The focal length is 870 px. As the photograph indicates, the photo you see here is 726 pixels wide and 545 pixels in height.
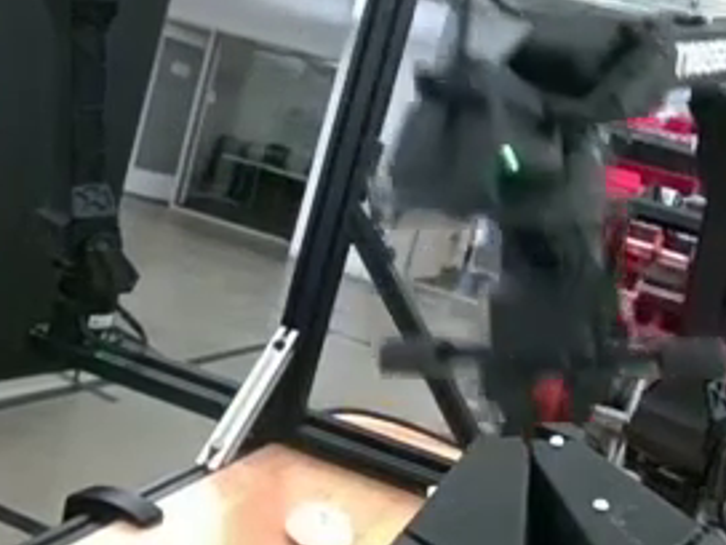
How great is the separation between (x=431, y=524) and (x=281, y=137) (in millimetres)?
4764

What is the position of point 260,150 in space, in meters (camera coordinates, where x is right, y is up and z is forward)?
(-0.539, 0.651, 4.787)

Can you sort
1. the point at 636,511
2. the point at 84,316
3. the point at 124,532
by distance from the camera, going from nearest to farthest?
the point at 636,511 < the point at 124,532 < the point at 84,316

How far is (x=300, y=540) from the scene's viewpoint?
2.004 ft

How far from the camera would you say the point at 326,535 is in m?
0.630

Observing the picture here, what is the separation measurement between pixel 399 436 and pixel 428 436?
4.0 cm

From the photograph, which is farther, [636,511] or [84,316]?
[84,316]

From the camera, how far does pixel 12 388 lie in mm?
3085

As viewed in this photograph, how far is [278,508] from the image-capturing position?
26.42 inches

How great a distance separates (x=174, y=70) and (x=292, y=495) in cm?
449.7

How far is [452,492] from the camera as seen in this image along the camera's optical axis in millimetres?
80

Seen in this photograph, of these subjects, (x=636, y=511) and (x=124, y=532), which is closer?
(x=636, y=511)

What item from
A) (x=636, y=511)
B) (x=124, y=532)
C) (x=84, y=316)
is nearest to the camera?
(x=636, y=511)

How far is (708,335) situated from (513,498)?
25.41 inches

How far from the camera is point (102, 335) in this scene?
0.930 metres

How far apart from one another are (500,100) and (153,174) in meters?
4.746

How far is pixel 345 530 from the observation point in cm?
64.8

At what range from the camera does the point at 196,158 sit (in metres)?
4.889

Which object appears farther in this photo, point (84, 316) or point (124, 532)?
point (84, 316)

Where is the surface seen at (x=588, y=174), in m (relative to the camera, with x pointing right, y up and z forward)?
(0.115, 0.049, 0.433)

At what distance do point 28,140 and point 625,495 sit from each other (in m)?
2.953

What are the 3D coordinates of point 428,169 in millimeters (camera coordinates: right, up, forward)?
(32, 48, 411)

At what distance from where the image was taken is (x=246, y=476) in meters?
0.718
